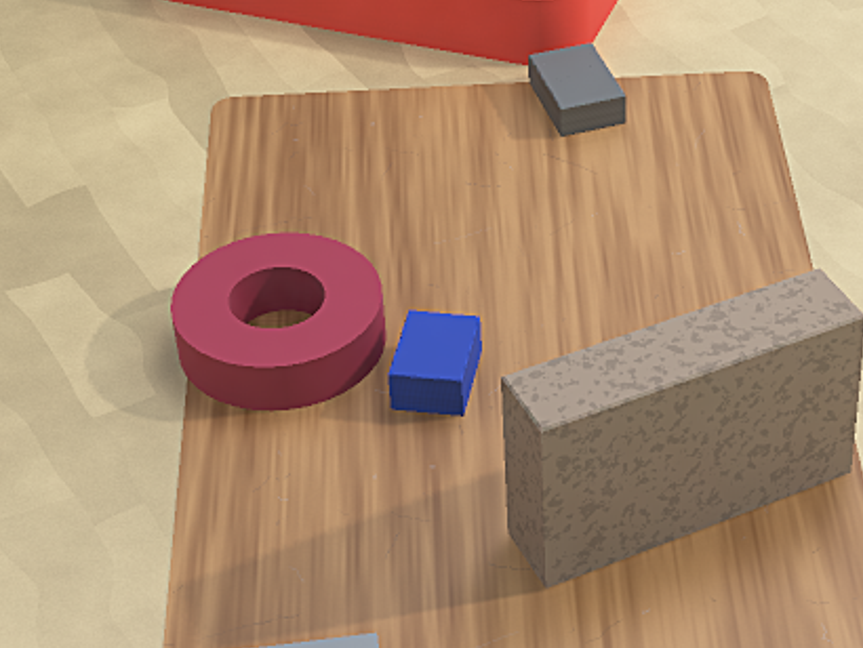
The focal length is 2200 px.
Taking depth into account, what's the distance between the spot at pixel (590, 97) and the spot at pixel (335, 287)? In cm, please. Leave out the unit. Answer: 14.5
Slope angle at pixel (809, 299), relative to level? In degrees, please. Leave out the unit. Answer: 0
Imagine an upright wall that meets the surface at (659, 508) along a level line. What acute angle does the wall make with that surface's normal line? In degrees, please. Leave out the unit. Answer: 90
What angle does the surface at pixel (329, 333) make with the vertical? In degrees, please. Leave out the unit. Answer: 90
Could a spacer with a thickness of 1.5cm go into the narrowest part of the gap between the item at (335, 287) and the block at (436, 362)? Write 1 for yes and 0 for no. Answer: 0
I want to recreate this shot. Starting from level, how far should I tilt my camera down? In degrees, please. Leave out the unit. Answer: 40
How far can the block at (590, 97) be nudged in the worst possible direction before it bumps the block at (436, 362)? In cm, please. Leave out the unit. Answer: 12.5
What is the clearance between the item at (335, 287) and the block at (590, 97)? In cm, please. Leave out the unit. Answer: 11.4
